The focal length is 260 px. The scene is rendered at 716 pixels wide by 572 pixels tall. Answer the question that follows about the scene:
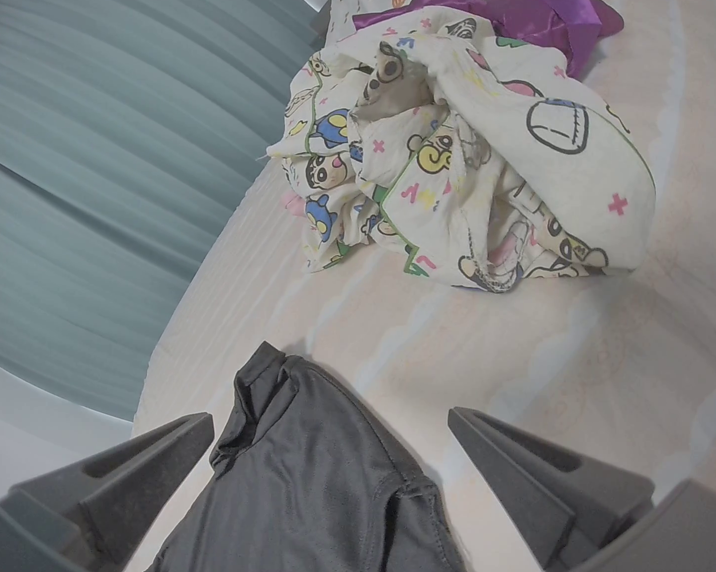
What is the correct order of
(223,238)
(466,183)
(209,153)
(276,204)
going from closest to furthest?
1. (466,183)
2. (276,204)
3. (223,238)
4. (209,153)

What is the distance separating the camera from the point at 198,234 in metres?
1.258

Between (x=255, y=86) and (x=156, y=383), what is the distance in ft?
4.695

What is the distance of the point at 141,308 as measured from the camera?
4.171ft

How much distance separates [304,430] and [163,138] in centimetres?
145.0

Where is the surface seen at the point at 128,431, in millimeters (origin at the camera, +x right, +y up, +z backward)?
(-1983, -1311, -1529)

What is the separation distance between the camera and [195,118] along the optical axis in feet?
3.187

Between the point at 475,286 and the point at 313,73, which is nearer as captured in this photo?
the point at 475,286

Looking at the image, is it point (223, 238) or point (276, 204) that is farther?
point (223, 238)

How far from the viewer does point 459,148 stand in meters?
0.125

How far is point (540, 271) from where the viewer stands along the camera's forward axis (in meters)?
0.123

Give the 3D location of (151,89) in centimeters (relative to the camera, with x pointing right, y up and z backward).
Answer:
(-94.4, 95.2, -78.8)

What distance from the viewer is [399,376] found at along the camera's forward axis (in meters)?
0.155

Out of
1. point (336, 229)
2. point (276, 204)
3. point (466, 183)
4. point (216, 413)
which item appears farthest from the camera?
point (276, 204)

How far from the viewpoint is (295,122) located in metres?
0.199

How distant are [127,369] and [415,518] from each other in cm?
221.7

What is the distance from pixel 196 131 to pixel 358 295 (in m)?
1.360

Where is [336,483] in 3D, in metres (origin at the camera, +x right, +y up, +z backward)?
(-0.010, -0.123, -0.136)

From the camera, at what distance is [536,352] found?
4.37 inches

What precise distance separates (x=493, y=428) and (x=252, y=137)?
1479mm

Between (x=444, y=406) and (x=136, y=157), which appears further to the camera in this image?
(x=136, y=157)

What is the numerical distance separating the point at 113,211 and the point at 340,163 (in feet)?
4.964

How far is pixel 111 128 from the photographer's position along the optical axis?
771 millimetres
